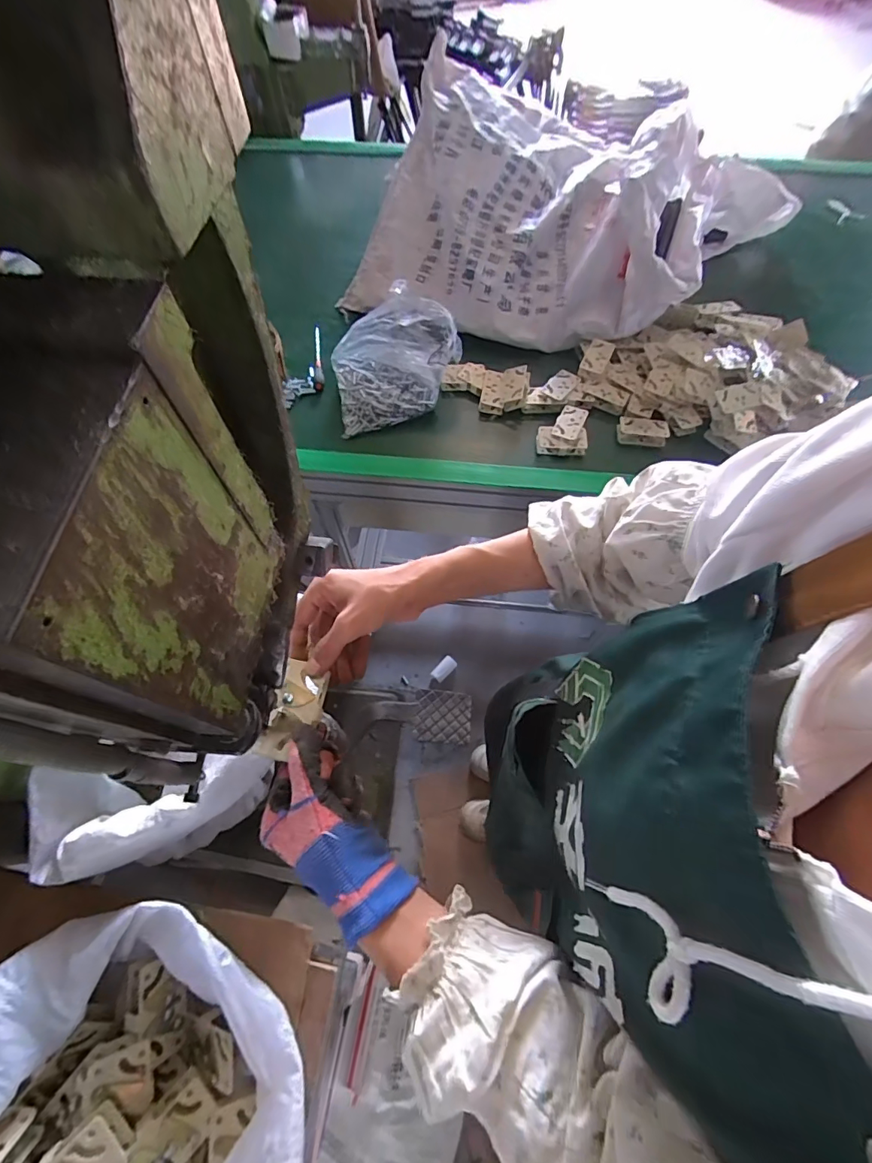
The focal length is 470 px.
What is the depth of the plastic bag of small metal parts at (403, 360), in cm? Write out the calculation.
Opposite edges: (395, 284), (395, 425)
Real span: about 23.9 cm
Apparent span = 425 - 284 = 141 px
Distance = focal length * real span / apparent span = 470 * 23.9 / 141 = 79.7 cm
